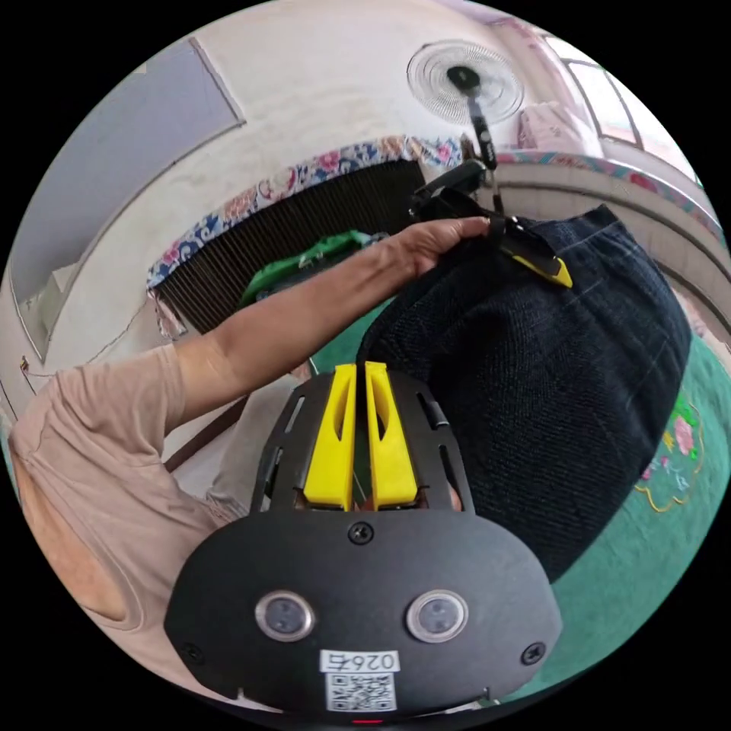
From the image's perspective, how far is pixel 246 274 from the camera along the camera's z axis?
0.923m

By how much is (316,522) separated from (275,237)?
1182 mm

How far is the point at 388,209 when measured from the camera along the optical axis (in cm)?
104.8

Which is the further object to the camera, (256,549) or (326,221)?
(326,221)

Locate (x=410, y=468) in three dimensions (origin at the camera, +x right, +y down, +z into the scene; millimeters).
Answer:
(14, 33, 66)

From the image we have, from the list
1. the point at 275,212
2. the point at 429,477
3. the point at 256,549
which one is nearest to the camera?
the point at 256,549

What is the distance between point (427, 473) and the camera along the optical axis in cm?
6.4

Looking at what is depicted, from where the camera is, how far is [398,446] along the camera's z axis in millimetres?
73

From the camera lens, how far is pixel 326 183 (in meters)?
0.839

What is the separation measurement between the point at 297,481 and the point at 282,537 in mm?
21

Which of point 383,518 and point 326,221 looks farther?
point 326,221

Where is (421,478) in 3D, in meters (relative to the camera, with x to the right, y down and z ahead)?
(0.017, 0.035, 0.063)

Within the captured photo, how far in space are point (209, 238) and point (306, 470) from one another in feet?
3.976

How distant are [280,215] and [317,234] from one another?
21.7 centimetres

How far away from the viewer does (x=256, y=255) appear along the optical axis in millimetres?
896

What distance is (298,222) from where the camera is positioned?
897 mm

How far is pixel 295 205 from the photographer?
2.763 feet

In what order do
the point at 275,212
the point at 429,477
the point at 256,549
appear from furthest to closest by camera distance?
the point at 275,212 > the point at 429,477 > the point at 256,549

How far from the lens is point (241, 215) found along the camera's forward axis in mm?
761

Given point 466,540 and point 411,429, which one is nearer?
point 466,540

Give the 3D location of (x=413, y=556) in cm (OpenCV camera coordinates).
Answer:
(1.1, 4.4, 3.9)

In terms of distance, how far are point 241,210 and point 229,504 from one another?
3.798 feet

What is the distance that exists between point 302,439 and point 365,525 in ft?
0.129
